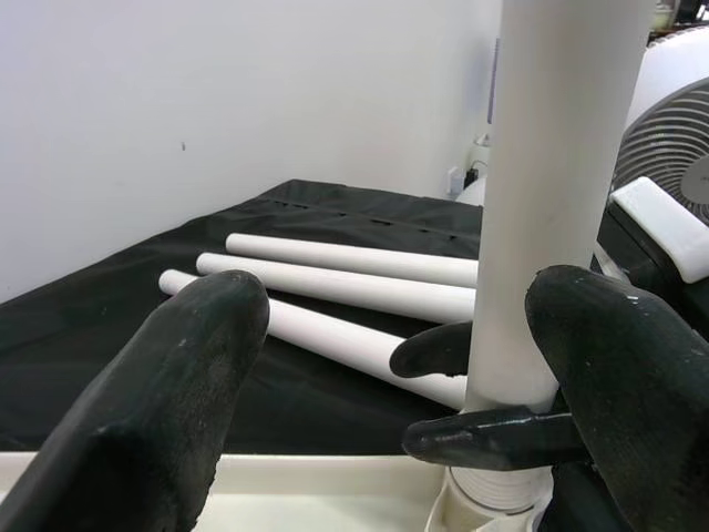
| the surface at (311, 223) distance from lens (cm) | 59 |
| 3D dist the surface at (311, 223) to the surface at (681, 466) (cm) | 55 |
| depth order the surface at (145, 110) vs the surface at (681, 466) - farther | surface at (145, 110) |
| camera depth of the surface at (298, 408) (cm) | 32 |
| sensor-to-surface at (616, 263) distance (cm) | 15 |
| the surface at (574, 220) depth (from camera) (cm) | 13 |
